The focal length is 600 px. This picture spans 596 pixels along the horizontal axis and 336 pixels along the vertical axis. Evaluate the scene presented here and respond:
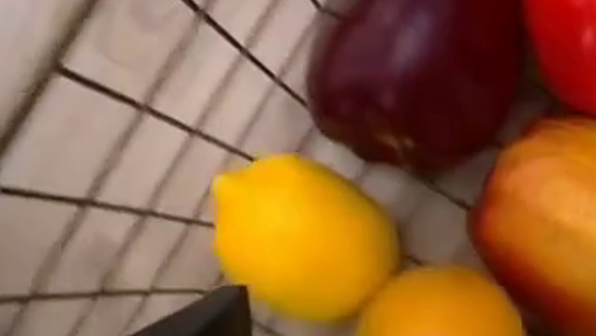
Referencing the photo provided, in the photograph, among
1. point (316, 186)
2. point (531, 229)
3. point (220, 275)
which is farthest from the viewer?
point (220, 275)

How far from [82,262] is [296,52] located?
12.2cm

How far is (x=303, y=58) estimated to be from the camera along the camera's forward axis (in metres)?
0.25

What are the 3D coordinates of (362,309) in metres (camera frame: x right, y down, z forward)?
(0.022, 0.048, 0.200)

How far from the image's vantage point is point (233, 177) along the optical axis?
0.20 metres

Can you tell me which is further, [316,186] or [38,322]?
[38,322]

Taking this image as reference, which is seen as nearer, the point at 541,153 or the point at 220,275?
the point at 541,153

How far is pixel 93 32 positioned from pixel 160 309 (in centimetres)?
11.6

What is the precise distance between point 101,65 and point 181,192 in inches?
2.41

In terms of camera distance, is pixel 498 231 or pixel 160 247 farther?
pixel 160 247

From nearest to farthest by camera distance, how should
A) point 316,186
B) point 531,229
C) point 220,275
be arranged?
point 531,229 → point 316,186 → point 220,275

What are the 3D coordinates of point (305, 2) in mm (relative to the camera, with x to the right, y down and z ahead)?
(4, -67, 252)

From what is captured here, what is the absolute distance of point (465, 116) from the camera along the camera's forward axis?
0.595ft

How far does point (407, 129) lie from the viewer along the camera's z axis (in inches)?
7.11

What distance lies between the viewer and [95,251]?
25.8 centimetres

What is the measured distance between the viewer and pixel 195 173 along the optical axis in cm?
25.4

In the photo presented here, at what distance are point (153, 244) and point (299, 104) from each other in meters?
0.08

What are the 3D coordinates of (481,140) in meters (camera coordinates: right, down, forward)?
(0.060, -0.009, 0.190)

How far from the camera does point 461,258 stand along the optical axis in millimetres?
234

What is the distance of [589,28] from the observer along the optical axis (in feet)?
0.53

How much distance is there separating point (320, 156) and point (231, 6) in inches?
2.81

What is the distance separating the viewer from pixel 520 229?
169 mm

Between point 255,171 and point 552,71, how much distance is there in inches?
3.86
